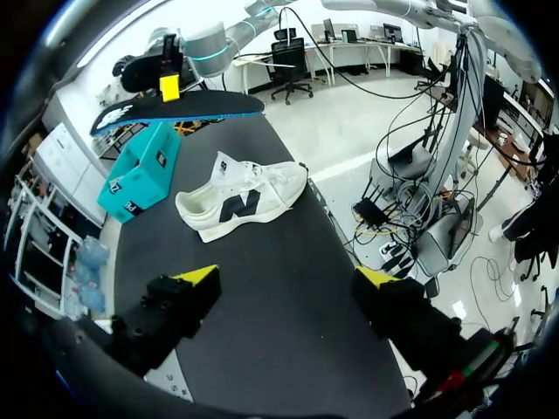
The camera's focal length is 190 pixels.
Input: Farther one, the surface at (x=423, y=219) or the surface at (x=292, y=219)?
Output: the surface at (x=423, y=219)
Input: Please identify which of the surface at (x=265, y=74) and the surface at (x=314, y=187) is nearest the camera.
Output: the surface at (x=314, y=187)
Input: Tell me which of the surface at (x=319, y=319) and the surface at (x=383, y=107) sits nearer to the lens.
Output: the surface at (x=319, y=319)
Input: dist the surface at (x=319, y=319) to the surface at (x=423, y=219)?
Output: 0.92 meters
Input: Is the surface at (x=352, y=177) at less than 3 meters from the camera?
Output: yes
